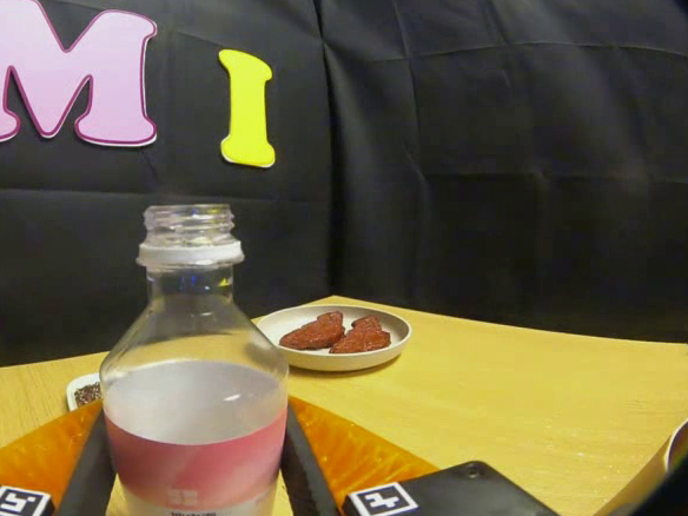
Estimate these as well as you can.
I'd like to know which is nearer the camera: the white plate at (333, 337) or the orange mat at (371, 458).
orange mat
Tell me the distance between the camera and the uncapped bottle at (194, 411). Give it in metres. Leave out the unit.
0.090
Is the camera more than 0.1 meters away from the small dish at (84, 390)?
Yes.
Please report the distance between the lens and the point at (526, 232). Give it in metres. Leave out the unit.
0.942
